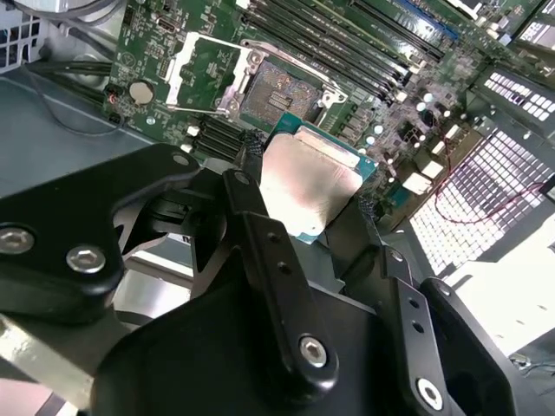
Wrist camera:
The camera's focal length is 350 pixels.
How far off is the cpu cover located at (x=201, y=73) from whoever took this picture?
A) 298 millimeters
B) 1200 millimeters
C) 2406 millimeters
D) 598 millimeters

A

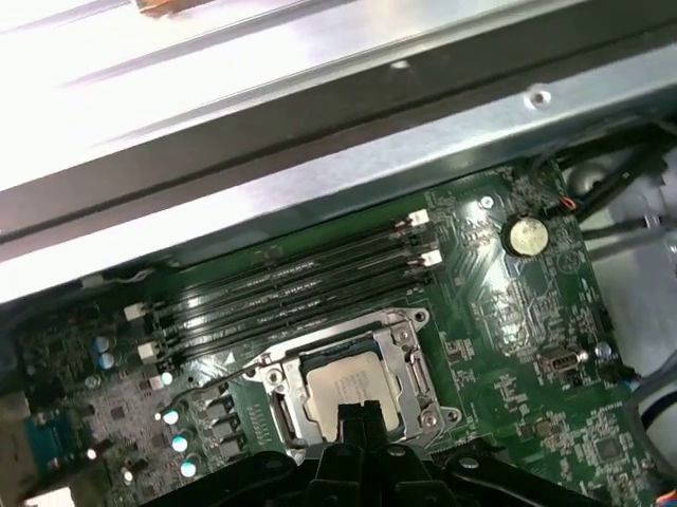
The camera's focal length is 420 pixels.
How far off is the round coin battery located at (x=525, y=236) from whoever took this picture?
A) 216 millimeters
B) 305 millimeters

A

